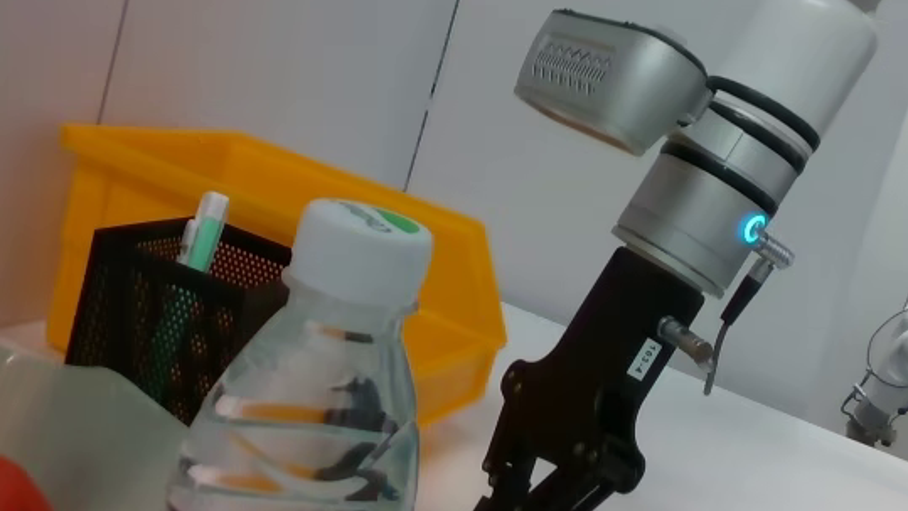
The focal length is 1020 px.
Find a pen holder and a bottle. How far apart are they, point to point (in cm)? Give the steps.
Pen holder: pixel (162, 322), depth ≈ 40.0 cm
Bottle: pixel (293, 483), depth ≈ 22.8 cm
Difference across the image ≈ 9.1 cm
Depth difference = 40.0 - 22.8 = 17.2 cm
Total distance = sqrt(difference across the image^2 + depth difference^2) = sqrt(9.1^2 + 17.2^2) = 19.5 cm
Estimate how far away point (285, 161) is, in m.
0.63
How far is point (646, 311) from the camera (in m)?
0.44
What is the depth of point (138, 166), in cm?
50.8
